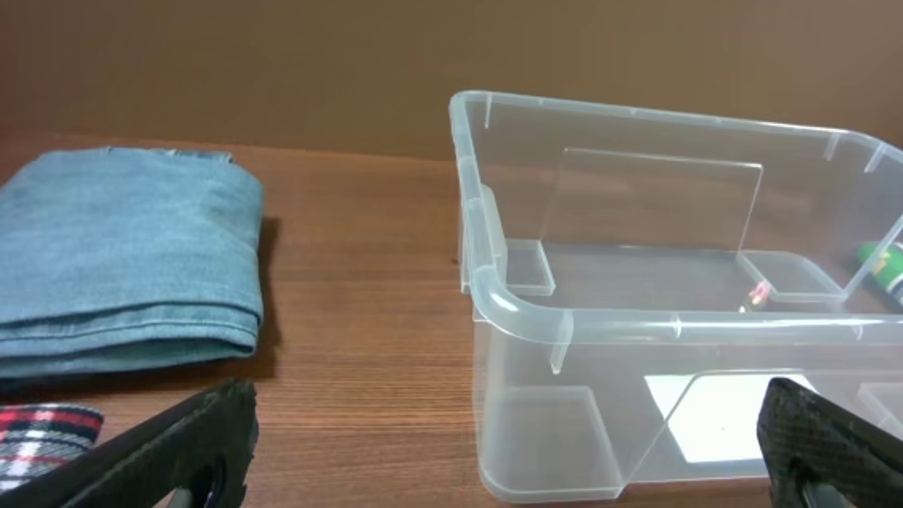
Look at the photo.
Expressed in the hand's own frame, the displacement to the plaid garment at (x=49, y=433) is 19.0 cm left, 9.9 cm down and 8.0 cm forward.
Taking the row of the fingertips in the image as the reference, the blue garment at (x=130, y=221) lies above it.
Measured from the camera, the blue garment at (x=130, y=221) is 33.9 cm away.
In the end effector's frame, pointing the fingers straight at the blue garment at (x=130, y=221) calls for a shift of 25.2 cm left and 7.7 cm down.
